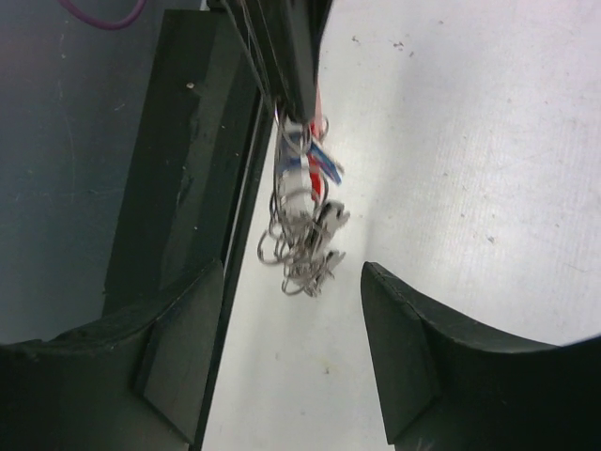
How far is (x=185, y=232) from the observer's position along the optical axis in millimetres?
396

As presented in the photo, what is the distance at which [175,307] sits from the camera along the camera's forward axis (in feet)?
0.308

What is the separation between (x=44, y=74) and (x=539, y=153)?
567 mm

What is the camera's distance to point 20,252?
1.491ft

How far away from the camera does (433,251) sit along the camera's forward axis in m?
0.331

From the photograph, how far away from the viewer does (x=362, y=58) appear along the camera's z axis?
36.1 centimetres

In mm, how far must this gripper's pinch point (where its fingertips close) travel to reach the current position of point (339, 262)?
205

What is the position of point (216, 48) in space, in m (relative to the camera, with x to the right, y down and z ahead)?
(-0.090, -0.193, 0.403)

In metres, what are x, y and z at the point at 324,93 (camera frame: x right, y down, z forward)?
(0.026, -0.131, 0.369)

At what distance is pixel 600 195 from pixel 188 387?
13.71 inches

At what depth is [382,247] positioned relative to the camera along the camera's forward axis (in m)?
0.343

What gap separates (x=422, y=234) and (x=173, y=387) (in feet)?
0.930

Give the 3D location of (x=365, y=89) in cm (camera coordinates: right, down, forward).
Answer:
(6.5, -13.1, 35.8)

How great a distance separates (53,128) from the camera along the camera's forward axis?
0.455 metres

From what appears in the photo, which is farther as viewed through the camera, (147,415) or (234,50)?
(234,50)

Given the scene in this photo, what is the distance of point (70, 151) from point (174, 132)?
0.144 meters

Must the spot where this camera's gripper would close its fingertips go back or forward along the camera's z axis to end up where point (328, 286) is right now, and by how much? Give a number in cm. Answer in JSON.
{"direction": "forward", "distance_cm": 20.3}

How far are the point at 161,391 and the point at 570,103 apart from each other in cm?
37.5

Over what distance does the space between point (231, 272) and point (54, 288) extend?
8.99 inches

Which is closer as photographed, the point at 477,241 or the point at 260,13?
the point at 260,13

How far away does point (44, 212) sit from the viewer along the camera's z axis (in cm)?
44.9

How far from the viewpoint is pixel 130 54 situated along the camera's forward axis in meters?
0.433

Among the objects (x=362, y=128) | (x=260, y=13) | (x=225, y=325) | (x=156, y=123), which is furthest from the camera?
(x=156, y=123)

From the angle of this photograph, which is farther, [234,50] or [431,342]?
[234,50]

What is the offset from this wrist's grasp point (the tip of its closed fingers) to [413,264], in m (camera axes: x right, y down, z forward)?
(0.107, 0.018, 0.185)

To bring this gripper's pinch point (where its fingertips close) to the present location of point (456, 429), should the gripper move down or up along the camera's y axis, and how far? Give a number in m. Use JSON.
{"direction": "down", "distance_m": 0.019}

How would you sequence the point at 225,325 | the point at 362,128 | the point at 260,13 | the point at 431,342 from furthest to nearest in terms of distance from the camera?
the point at 225,325
the point at 362,128
the point at 260,13
the point at 431,342
